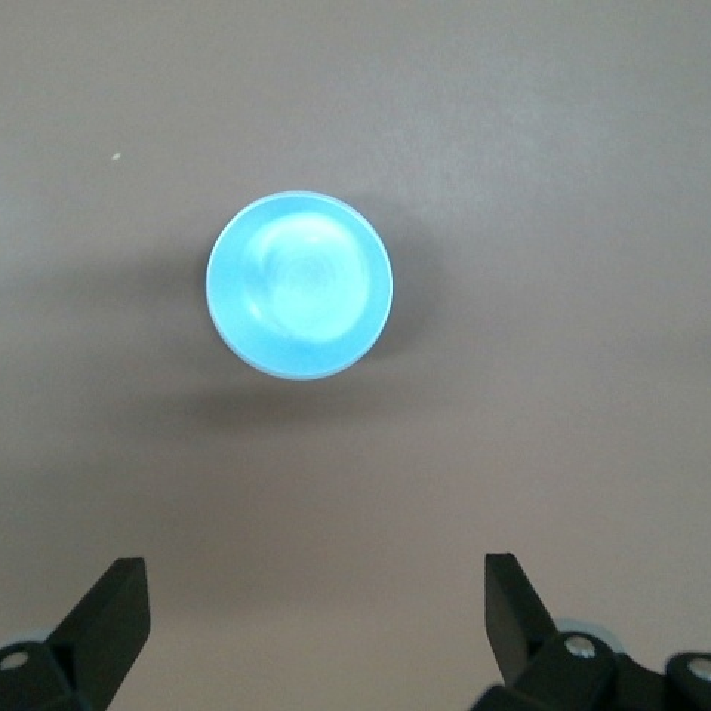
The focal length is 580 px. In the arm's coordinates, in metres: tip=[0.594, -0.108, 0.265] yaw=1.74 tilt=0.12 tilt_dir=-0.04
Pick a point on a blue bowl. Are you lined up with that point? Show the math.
Blue bowl: at (299, 282)
Going straight down, the gripper lands at: (344, 365)
Error right in the picture ≈ -0.032 m
Error up in the picture ≈ 0.053 m
Picture right, in the arm's axes = (cos(yaw), sin(yaw)) = (cos(1.74), sin(1.74)) = (-0.168, 0.986)
Picture up, in the arm's axes = (-sin(yaw), cos(yaw)) = (-0.986, -0.168)
Move = error right × picture right + error up × picture up = -0.032 × (-0.168, 0.986) + 0.053 × (-0.986, -0.168) = (-0.047, -0.040) m
Target = tip + move = (0.594, -0.108) + (-0.047, -0.040) = (0.547, -0.148) m
Distance to move = √((-0.047)² + (-0.040)²) = 0.062 m
Lined up (within 0.02 m)? 0.062 ≥ 0.02, so no
